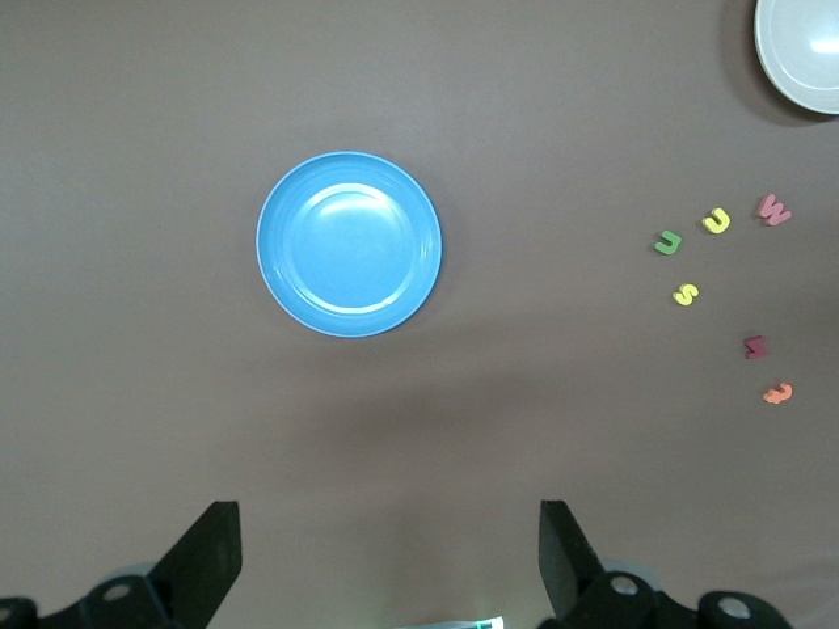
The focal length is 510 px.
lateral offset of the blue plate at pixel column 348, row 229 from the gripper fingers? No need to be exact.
Left by 73 mm
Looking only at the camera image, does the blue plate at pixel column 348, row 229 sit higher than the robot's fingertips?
Yes
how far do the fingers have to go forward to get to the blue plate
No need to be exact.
Around 406 mm
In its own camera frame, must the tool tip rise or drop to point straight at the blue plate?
Up
